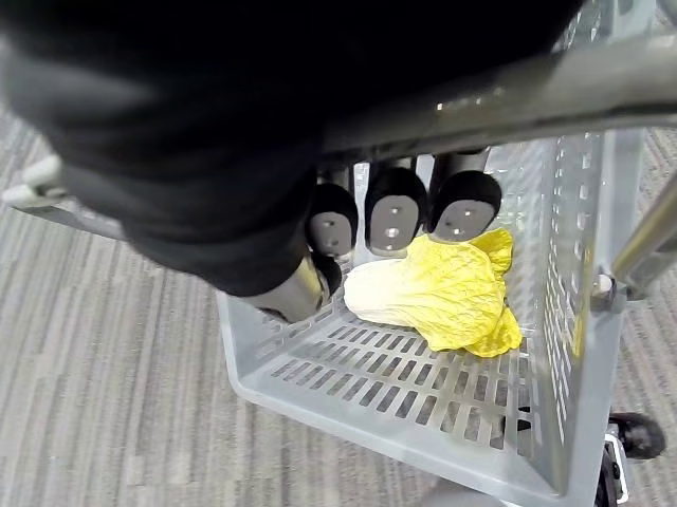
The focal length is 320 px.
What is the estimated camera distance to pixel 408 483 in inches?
20.98

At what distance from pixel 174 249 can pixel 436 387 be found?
0.245 metres

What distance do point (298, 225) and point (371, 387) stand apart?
21.7cm

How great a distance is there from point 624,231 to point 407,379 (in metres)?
0.183

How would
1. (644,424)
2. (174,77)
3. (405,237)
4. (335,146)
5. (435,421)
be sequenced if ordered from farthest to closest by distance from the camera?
(644,424) > (435,421) > (405,237) > (335,146) > (174,77)

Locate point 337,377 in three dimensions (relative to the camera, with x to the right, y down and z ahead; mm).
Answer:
(6, 95, 271)

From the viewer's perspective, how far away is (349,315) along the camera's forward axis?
365mm

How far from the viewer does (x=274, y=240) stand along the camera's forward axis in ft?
0.229

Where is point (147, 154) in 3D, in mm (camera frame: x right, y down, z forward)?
(-27, -17, 48)

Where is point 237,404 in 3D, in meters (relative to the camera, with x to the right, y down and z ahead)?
(-0.189, 0.279, 0.647)

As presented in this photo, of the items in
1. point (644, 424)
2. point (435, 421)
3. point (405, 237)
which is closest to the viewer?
point (405, 237)

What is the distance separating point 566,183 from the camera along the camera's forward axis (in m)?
0.205

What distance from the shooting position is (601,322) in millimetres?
126

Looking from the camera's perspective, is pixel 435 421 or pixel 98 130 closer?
pixel 98 130

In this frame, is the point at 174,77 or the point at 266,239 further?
the point at 266,239

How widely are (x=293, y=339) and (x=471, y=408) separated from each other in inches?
6.51

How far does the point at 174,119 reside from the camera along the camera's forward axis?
4.5 centimetres

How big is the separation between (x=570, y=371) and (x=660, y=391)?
1.640 ft

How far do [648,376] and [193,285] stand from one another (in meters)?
0.885

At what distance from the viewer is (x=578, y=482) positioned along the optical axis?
5.63 inches

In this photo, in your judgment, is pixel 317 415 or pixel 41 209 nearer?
pixel 41 209

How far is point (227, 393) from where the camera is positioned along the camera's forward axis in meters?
0.663

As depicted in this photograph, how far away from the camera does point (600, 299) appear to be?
0.125 m
